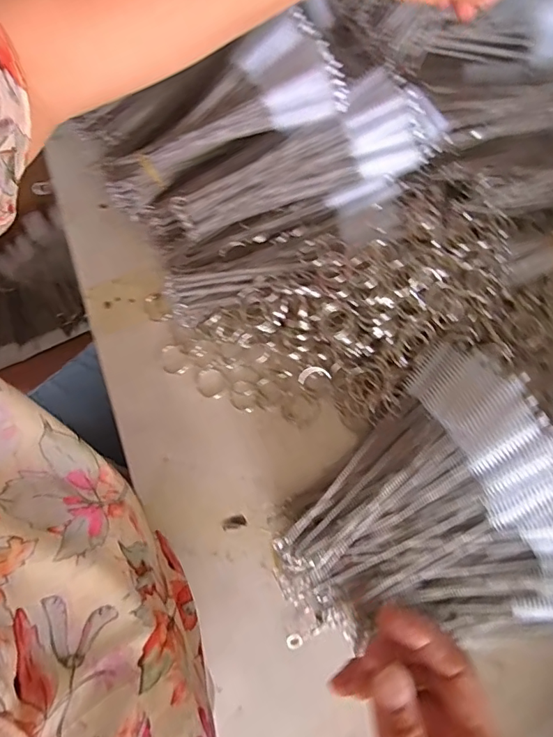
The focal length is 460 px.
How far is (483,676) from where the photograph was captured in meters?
0.372

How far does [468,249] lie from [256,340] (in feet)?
0.617

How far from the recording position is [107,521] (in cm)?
26.0

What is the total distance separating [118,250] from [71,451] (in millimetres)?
221

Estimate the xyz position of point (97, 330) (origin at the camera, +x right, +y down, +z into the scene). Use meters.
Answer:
(-0.152, -0.035, 0.403)

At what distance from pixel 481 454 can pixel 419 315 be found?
11.0cm

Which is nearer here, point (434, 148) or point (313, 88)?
point (313, 88)

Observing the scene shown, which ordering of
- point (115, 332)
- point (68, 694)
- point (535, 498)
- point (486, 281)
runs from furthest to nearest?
1. point (115, 332)
2. point (486, 281)
3. point (535, 498)
4. point (68, 694)

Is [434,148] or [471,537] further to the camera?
[434,148]

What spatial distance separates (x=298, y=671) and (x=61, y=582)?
0.737ft

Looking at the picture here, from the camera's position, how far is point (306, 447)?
1.278 feet

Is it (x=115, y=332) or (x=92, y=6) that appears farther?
(x=115, y=332)

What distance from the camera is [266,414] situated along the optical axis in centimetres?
38.9

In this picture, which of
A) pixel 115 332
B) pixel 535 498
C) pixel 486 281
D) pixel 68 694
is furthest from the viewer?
pixel 115 332

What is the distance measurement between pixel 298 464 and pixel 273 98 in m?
0.286

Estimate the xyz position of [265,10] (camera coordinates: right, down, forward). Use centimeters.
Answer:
(-0.7, -21.7, 25.8)

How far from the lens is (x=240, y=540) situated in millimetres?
381

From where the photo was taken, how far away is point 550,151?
372mm

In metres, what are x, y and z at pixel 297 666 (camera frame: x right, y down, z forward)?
(0.017, 0.218, 0.372)

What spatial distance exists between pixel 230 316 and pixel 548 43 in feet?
1.203

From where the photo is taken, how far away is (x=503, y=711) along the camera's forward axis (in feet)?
1.191

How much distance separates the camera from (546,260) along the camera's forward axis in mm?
361

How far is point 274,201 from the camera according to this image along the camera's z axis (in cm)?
37.3
